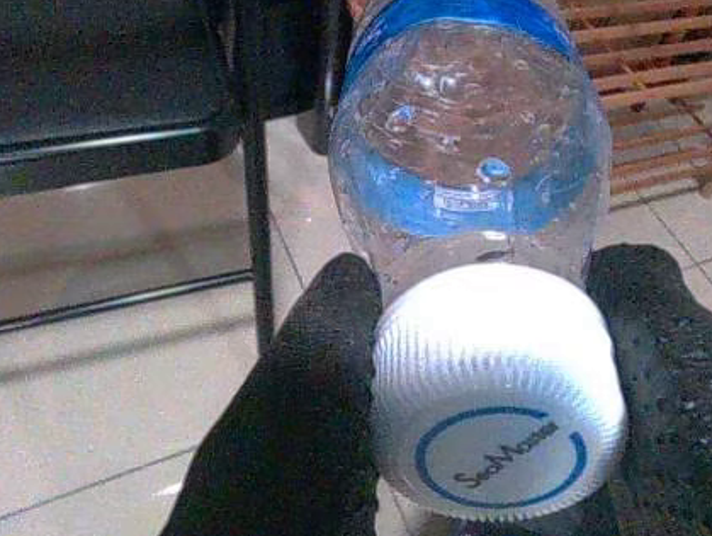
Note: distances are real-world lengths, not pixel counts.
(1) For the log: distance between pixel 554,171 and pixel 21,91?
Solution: approximately 20.9 in
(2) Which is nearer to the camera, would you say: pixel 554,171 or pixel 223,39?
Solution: pixel 554,171
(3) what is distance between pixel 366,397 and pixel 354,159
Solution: approximately 1.8 in
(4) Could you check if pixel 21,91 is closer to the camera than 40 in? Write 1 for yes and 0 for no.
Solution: 1
